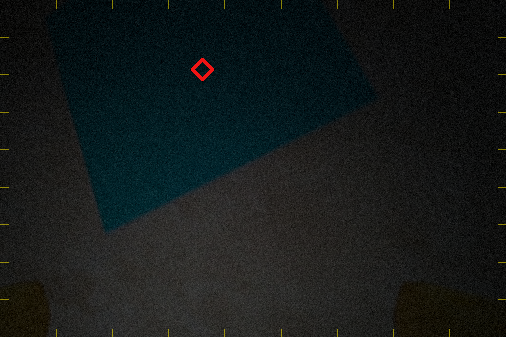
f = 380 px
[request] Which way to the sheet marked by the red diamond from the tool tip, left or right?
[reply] Left, I think.
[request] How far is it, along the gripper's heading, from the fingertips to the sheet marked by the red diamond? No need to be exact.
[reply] Around 188 millimetres forward.
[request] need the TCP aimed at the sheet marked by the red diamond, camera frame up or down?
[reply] Up.
